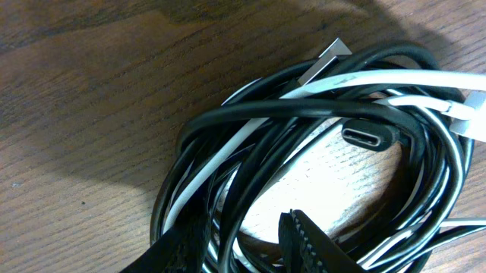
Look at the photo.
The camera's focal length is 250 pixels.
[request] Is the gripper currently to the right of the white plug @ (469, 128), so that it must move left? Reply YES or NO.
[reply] NO
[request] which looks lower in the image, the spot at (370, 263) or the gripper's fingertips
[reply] the spot at (370, 263)
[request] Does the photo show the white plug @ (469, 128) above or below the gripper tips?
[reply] above
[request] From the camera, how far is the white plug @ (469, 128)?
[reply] approx. 77mm
